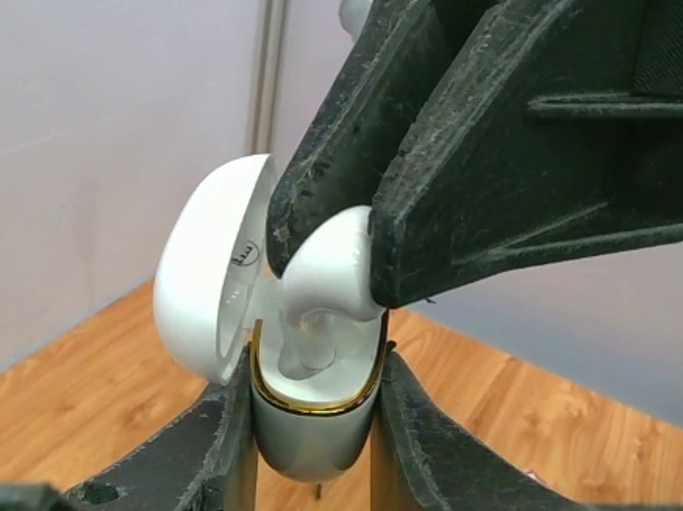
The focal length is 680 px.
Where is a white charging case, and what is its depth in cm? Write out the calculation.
Location: (222, 299)
Edge pixels: (162, 254), (382, 371)
Size in the image = √((382 − 162)² + (371 − 254)²) = 249 px
Real size ≈ 4.0 cm
Depth = focal length × real size ÷ size in the image = 680 × 4.0 ÷ 249 = 10.9 cm
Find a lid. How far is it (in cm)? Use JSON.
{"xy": [213, 260], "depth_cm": 10.5}
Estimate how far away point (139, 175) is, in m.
0.788
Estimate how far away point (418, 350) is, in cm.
84.6
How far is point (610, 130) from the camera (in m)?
0.118
